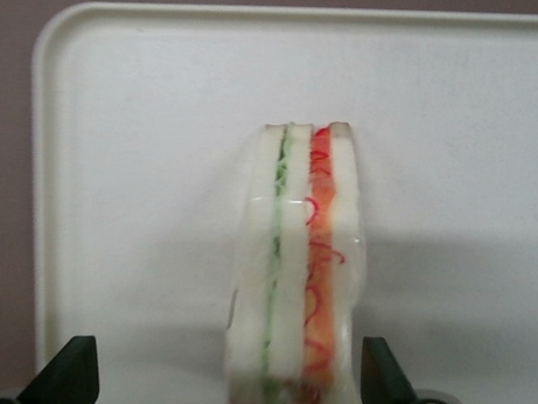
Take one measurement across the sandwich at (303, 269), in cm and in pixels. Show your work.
Actual size ≈ 5.5 cm
Endpoints: (234, 263), (364, 275)
Size in pixels = √((364 - 234)² + (275 - 263)²) = 131 px
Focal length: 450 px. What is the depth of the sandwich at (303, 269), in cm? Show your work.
Distance from the camera = focal length × actual size / size in pixels = 450 × 5.5 / 131 = 18.9 cm
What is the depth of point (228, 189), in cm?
25.5
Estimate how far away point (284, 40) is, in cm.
24.7
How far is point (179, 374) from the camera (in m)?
0.265
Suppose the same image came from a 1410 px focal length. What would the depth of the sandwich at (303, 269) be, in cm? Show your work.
Distance from the camera = focal length × actual size / size in pixels = 1410 × 5.5 / 131 = 59.2 cm
